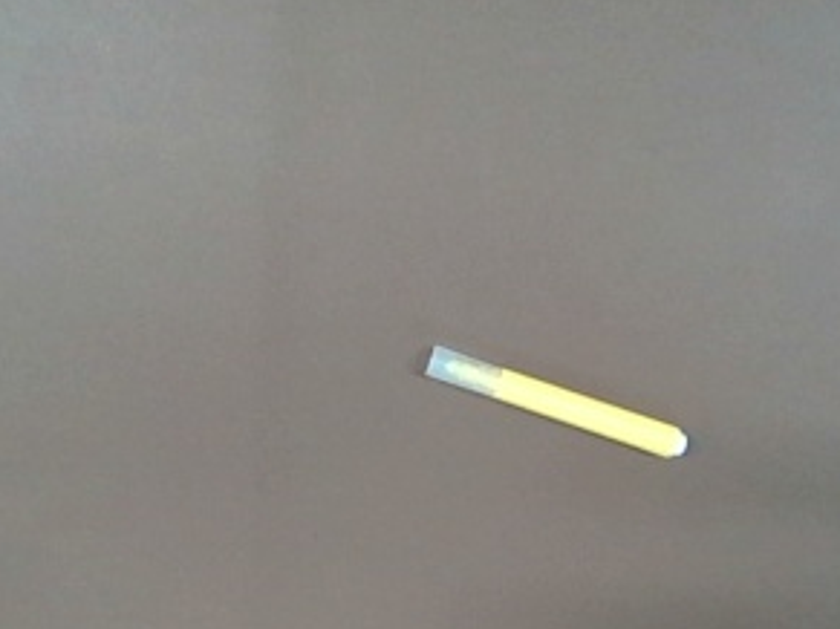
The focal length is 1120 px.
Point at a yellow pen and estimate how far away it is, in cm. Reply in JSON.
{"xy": [558, 408], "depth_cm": 54.5}
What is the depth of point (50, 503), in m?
0.569
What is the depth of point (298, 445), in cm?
55.9
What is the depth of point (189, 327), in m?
0.548
